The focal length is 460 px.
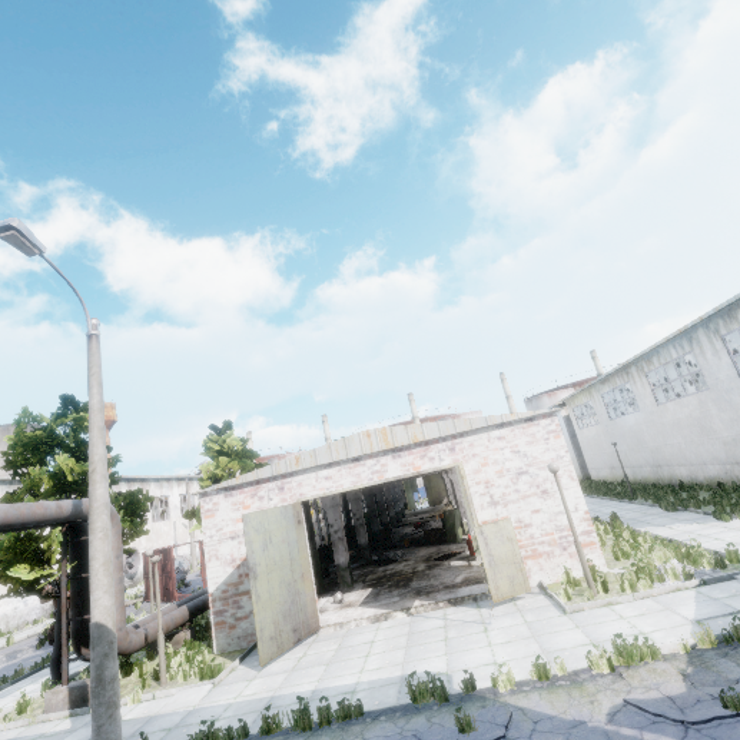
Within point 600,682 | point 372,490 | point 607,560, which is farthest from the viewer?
point 372,490

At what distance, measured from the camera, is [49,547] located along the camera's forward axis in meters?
14.6

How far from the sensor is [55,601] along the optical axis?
79.7 feet

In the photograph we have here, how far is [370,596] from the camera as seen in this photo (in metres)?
17.9

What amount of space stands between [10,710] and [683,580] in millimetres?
19148

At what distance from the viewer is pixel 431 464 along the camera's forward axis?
1556 cm

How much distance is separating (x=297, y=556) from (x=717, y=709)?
11.1 metres

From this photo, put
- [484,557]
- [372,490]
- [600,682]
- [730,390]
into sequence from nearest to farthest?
[600,682] < [484,557] < [730,390] < [372,490]

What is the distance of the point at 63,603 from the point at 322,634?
24.8ft

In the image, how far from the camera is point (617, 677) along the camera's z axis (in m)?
7.99

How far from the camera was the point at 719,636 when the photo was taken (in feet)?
27.3

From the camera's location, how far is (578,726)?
6.91 m

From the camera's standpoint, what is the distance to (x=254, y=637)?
15.2m

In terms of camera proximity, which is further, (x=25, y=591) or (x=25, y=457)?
(x=25, y=457)

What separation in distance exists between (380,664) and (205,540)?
306 inches

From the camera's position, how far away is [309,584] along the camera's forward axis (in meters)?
15.1

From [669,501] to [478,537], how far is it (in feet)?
44.0

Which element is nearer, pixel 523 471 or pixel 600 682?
pixel 600 682

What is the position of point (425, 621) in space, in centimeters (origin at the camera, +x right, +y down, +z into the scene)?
(161, 717, 1347)

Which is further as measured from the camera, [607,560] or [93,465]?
[607,560]

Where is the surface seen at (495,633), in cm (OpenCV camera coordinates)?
(303, 631, 1131)

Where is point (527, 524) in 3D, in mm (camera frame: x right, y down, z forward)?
(5012, 4902, 14759)

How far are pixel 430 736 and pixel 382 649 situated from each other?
190 inches
